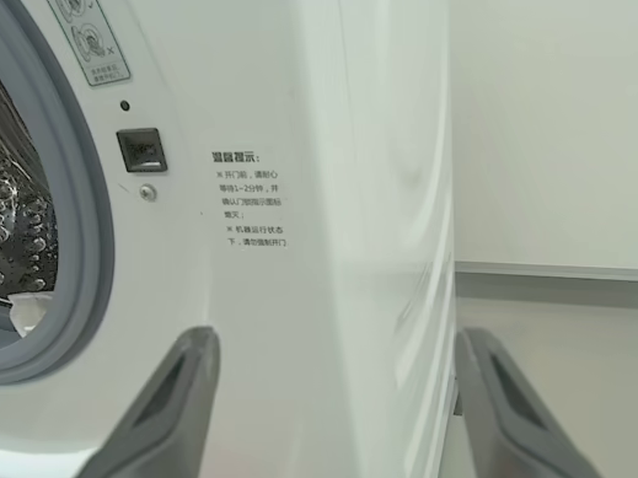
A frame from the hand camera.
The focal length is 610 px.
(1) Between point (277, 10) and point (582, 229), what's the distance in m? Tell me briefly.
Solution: Straight line: 0.786m.
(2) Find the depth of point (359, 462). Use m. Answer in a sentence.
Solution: The depth is 0.320m.
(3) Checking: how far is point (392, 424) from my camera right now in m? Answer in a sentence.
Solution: It's about 0.399m away.
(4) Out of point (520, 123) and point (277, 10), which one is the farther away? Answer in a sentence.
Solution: It would be point (520, 123).
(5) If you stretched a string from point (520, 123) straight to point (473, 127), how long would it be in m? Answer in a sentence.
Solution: I'd say 0.064m.
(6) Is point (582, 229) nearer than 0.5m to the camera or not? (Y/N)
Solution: N
